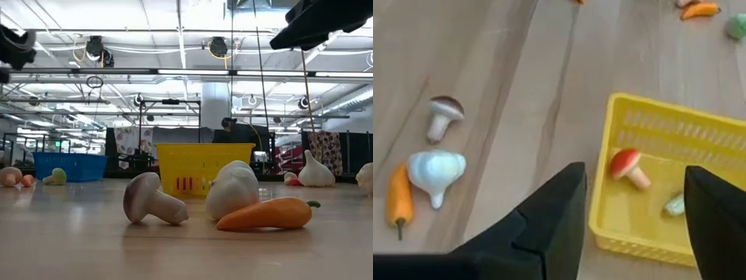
Along the gripper's pointing direction, the red-capped mushroom located at 628,169 lies ahead of the fingertips by 6 inches.
